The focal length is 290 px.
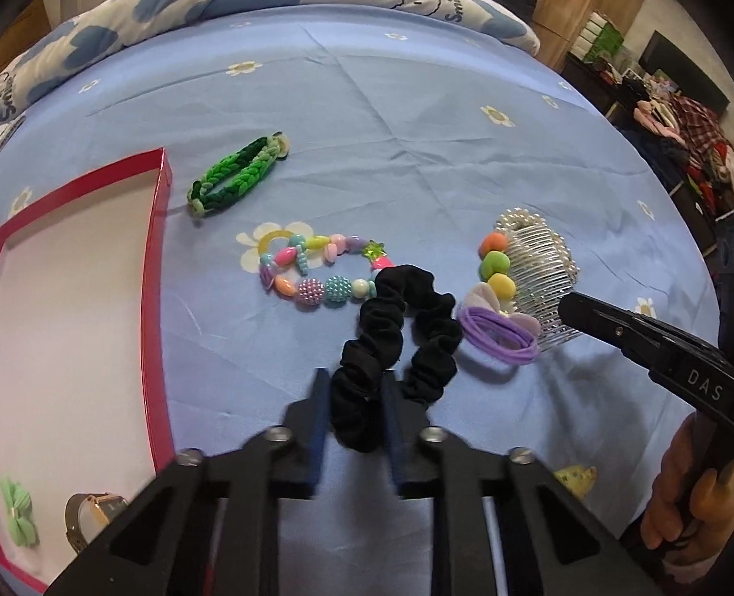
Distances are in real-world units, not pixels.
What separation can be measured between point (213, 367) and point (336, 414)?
0.062 meters

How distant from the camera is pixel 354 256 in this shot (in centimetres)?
16.4

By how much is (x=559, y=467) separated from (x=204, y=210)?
26.3cm

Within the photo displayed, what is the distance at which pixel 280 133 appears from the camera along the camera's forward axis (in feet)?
0.629

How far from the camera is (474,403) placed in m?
0.137

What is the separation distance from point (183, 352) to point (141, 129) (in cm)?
24.5

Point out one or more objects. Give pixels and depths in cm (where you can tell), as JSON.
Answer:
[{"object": "watch", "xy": [93, 510]}, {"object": "green flower clip", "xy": [17, 512]}, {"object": "black scrunchie", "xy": [396, 314], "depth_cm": 13.4}, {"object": "red-rimmed box", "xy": [151, 286], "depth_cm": 11.9}, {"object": "purple hair tie", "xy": [499, 333]}, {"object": "small yellow clip", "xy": [575, 476]}]

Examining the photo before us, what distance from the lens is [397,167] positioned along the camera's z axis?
0.686 ft

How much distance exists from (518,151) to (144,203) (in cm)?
36.1

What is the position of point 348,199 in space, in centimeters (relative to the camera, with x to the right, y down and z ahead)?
(-1.2, -6.5, 18.5)

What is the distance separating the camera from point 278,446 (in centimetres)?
7.1

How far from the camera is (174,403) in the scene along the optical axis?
0.110m

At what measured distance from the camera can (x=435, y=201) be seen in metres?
0.200

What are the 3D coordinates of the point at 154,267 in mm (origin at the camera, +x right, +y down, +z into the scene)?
(-113, -17, 127)

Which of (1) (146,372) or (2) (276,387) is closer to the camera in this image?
(1) (146,372)

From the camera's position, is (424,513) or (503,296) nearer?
(424,513)

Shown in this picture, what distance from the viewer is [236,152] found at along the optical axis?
0.187m
